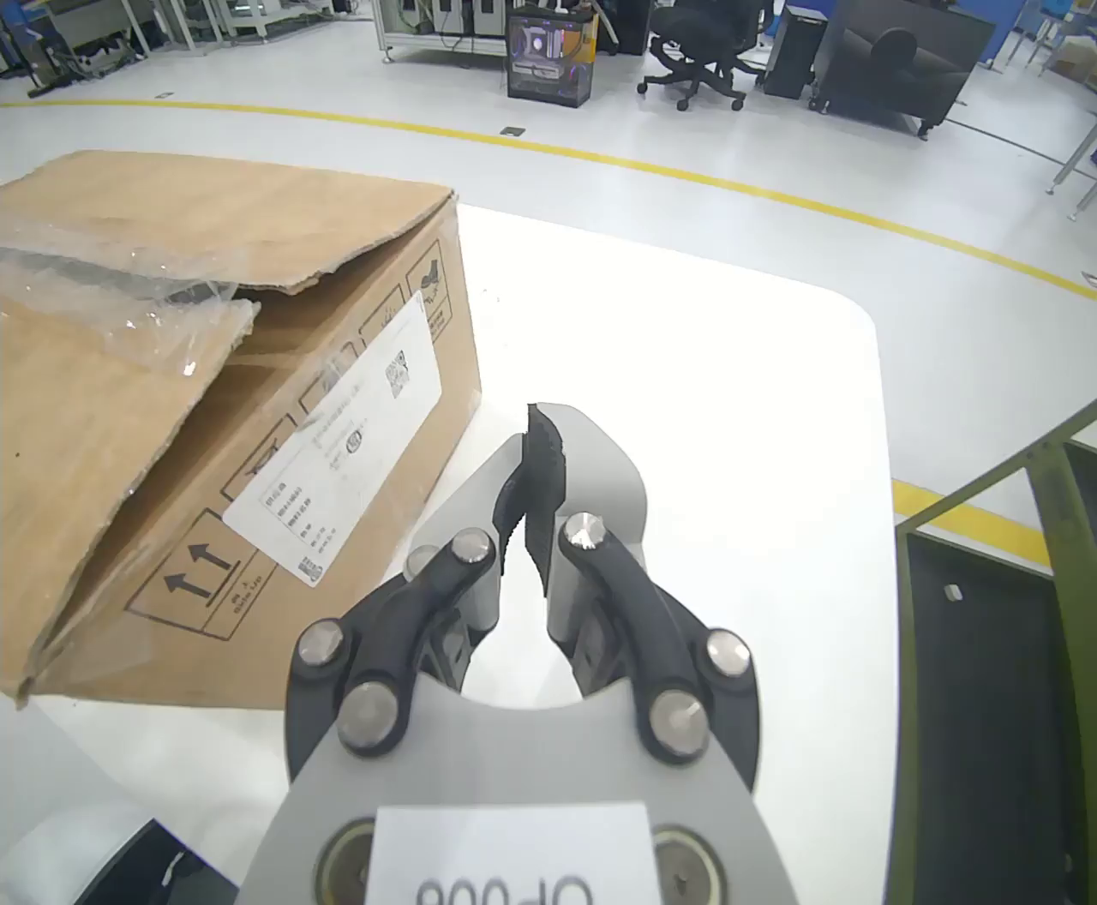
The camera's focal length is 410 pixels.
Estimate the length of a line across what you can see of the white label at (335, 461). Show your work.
Real size ≈ 12.5 cm
Opposite edges: (266, 554), (429, 337)
Size in the image = √((429 − 266)² + (554 − 337)²) = 271 px
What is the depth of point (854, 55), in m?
2.13
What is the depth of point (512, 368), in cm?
35.7
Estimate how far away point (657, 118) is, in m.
2.23
